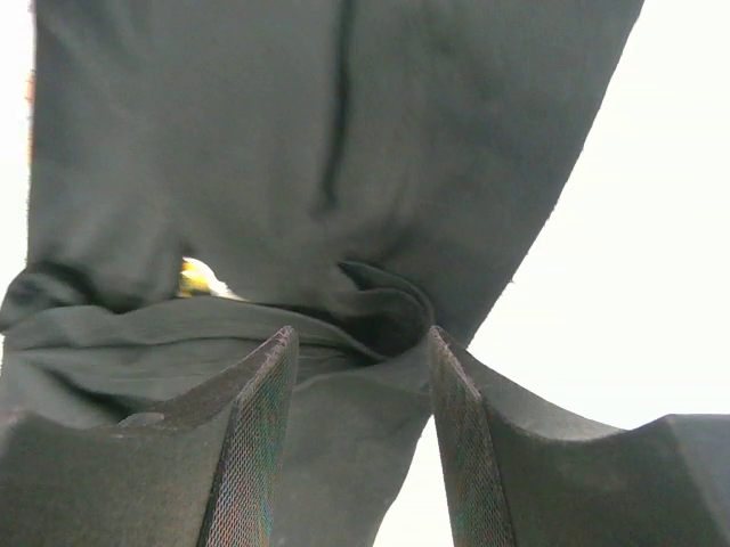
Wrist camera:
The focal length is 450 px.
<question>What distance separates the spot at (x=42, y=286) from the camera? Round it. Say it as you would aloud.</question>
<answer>Twenty-eight centimetres</answer>
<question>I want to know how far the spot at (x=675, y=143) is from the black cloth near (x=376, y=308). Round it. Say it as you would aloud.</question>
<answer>Fourteen centimetres</answer>
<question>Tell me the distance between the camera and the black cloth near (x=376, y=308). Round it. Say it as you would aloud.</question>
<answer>Twenty-two centimetres</answer>
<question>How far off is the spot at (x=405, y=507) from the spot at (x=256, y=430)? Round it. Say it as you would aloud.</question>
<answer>Eighteen centimetres</answer>
